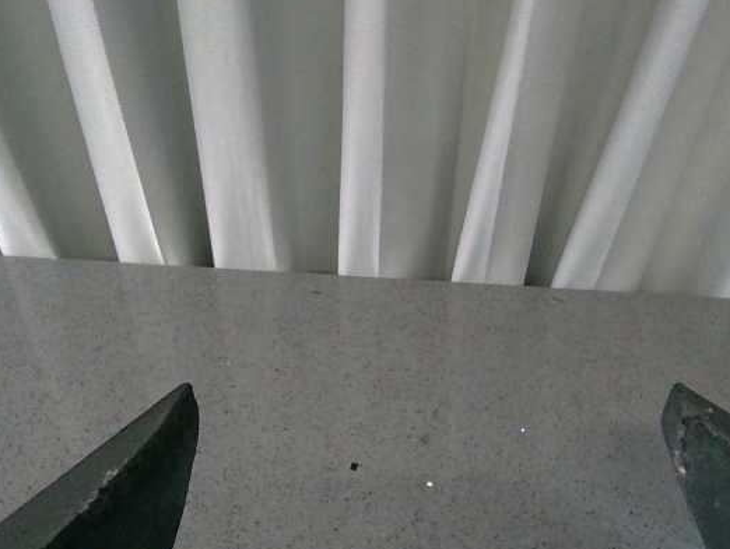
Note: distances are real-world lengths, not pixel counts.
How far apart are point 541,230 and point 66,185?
567mm

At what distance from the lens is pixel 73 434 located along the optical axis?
0.451 meters

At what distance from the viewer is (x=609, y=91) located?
55.1cm

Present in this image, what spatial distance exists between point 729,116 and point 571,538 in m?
0.440

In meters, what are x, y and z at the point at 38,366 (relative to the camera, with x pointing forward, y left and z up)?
(0.526, 0.308, -0.087)

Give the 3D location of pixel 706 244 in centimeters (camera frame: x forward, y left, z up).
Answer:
(63.8, -39.7, 3.5)

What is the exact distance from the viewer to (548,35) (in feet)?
1.591

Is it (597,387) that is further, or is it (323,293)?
(323,293)

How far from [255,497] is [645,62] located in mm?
495

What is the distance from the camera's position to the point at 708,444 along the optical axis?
0.085m

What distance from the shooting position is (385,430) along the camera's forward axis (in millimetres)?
460

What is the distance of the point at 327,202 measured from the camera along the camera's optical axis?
0.648 metres

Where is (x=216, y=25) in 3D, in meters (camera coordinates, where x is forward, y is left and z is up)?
(0.510, 0.135, 0.225)

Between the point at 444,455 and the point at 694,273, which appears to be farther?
the point at 694,273

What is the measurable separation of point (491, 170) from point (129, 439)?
521mm

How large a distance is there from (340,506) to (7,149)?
1.759 feet

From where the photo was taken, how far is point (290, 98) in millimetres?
582

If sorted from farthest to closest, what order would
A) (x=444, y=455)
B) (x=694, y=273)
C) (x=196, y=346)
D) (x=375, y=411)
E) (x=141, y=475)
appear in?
(x=694, y=273), (x=196, y=346), (x=375, y=411), (x=444, y=455), (x=141, y=475)

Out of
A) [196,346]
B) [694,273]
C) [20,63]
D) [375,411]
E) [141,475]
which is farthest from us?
[694,273]

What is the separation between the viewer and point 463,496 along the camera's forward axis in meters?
0.404

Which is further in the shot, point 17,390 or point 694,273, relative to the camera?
point 694,273

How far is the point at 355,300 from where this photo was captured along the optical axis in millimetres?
628

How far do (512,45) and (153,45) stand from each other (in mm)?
348
